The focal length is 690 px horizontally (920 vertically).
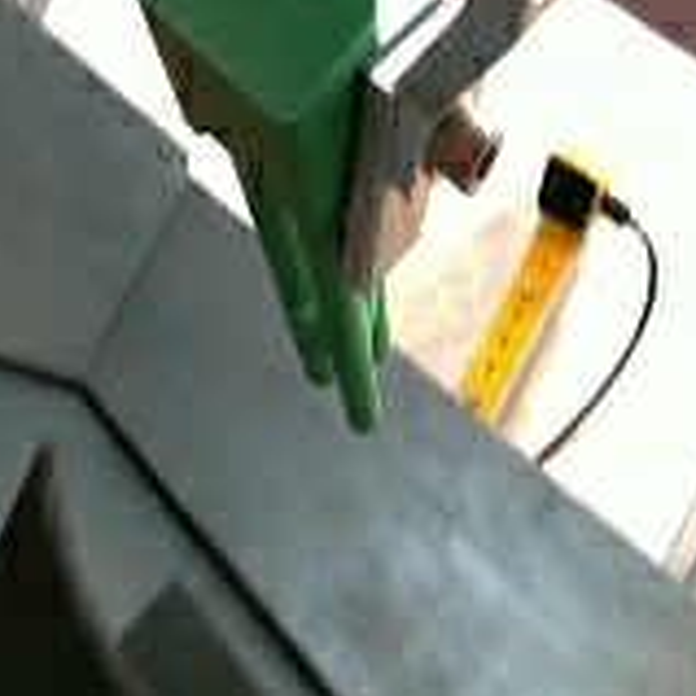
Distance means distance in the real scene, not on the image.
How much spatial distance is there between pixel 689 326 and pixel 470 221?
181mm

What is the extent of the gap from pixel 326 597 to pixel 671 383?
31.2cm

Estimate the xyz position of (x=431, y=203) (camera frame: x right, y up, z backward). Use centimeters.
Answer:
(7.5, 10.1, -65.0)

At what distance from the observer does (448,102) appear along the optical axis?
10.6 cm

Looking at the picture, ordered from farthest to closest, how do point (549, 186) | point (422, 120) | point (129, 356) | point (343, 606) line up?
point (549, 186) → point (129, 356) → point (343, 606) → point (422, 120)

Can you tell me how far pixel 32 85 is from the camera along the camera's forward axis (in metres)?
0.470

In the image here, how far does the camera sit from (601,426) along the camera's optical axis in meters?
0.576

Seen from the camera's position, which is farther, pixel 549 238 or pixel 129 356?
pixel 549 238

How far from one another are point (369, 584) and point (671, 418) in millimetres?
276

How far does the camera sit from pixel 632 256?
596 mm

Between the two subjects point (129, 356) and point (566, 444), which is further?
point (566, 444)

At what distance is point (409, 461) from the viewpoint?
1.579 ft

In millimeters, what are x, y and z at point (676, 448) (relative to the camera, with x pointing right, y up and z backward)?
(243, -56, -553)

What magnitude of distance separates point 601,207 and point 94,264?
392 millimetres

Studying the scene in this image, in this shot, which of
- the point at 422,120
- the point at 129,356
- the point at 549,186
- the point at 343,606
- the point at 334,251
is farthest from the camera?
the point at 549,186

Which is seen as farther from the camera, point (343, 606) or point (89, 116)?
point (89, 116)

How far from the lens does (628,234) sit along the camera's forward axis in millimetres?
599

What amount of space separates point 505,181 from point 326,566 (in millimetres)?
329

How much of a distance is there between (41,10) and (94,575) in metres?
0.810

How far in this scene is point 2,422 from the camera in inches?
14.68

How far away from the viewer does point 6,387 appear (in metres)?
0.412

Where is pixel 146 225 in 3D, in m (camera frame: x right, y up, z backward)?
(-0.175, 0.080, -0.578)

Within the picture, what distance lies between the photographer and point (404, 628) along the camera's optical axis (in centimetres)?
41.0
